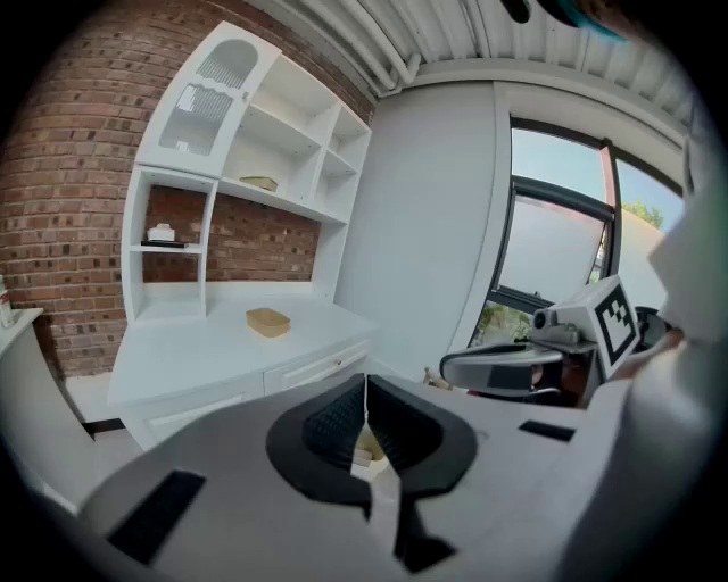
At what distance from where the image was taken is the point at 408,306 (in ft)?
3.714

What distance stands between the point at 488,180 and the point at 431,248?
0.573 meters

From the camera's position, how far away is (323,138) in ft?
2.169

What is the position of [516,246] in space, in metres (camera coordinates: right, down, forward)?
(1.160, -0.339, 1.021)

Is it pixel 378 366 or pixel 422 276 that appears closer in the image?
pixel 422 276

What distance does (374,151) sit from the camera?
3.977ft

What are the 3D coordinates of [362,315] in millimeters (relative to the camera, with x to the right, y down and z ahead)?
(-11, 196, 1342)

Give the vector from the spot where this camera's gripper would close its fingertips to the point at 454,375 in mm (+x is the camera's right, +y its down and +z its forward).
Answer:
(74, 23, 24)

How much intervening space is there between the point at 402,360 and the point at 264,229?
124.4 cm

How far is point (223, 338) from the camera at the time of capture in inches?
17.58

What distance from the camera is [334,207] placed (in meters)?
1.013

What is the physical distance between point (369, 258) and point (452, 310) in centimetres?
70.0

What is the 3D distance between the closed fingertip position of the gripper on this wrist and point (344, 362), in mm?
663

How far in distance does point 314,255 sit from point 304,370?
92.5 cm

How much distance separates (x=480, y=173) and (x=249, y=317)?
1.439 m

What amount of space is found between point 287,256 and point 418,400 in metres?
1.168

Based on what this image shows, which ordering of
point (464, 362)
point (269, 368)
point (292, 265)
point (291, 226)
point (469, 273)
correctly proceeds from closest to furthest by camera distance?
point (464, 362)
point (269, 368)
point (469, 273)
point (291, 226)
point (292, 265)

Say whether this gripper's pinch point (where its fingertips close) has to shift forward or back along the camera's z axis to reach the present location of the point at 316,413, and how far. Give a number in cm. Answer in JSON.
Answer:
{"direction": "back", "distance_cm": 5.4}

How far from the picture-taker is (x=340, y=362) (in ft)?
2.191

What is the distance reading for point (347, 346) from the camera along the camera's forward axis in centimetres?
70.6

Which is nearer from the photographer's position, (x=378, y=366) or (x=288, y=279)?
(x=288, y=279)

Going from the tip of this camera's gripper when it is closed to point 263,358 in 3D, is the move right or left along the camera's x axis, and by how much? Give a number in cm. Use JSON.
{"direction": "left", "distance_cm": 29.3}

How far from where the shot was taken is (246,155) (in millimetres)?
595

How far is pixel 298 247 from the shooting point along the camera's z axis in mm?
1119

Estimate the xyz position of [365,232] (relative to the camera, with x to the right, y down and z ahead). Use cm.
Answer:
(1.6, -46.0, 130.6)

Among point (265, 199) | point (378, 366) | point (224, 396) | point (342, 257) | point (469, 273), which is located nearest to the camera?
point (224, 396)

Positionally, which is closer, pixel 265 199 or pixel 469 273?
pixel 265 199
